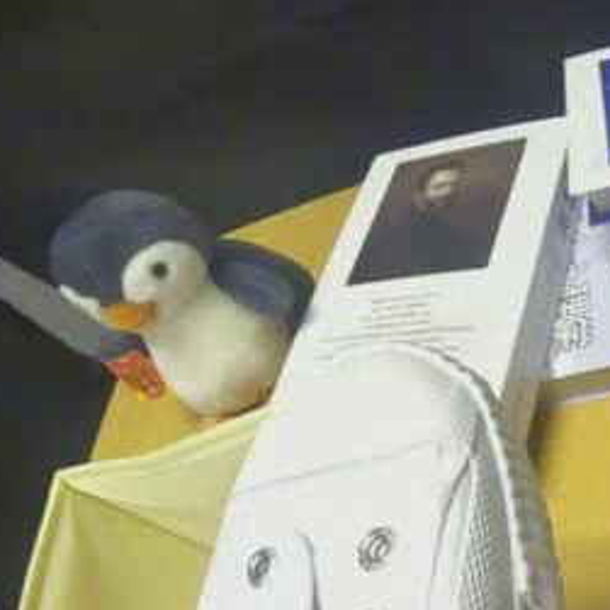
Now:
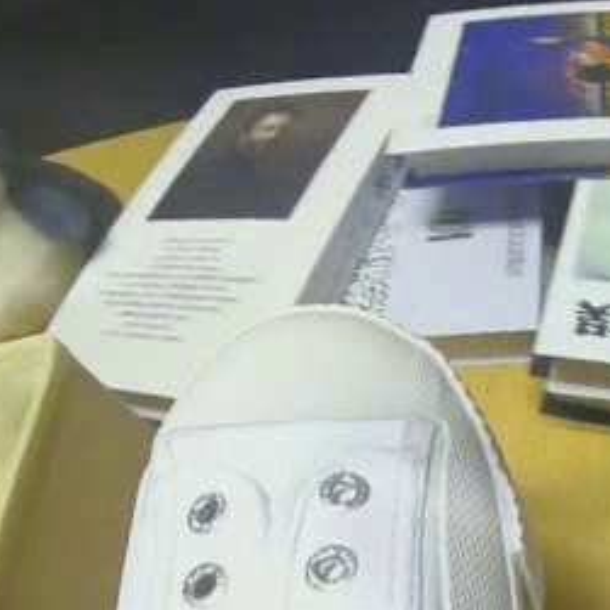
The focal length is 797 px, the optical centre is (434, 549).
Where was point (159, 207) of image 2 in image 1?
[355, 272]
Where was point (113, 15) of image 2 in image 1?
[249, 97]
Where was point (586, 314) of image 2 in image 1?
out of view
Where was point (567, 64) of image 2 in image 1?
out of view
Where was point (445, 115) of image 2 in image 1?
out of view
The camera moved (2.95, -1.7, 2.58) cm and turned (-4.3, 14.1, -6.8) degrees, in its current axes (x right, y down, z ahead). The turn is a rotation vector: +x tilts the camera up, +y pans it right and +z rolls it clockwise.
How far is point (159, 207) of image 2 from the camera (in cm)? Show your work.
In image 1: (355, 272)
Lens distortion: too large to triangulate
Estimated depth ~ 44.2 cm
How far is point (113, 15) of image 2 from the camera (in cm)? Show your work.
In image 1: (249, 97)
Lens distortion: too large to triangulate
Estimated depth ~ 53.0 cm
